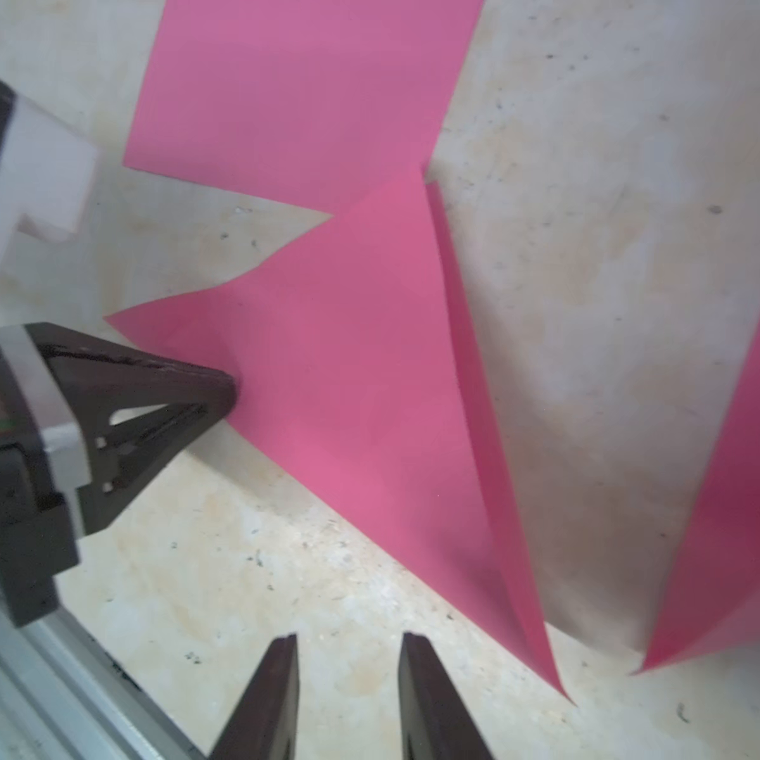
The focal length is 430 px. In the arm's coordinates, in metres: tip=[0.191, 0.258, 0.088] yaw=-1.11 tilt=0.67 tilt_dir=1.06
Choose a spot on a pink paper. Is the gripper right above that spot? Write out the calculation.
Pink paper: at (341, 328)
Where the gripper would land: (436, 556)
Gap right in the picture: about -0.040 m
Gap up in the picture: about 0.087 m
Picture right, in the arm's axes = (cos(yaw), sin(yaw)) = (cos(-1.11), sin(-1.11)) = (0.445, -0.896)
Picture up, in the arm's axes = (-sin(yaw), cos(yaw)) = (0.896, 0.445)
Move = gap right * picture right + gap up * picture up = -0.040 * (0.445, -0.896) + 0.087 * (0.896, 0.445) = (0.060, 0.075) m
New position = tip + move = (0.191, 0.258) + (0.060, 0.075) = (0.251, 0.333) m
Length of the move = sqrt(0.060^2 + 0.075^2) = 0.096 m
Lined up (within 0.02 m)? 0.096 >= 0.02, so no
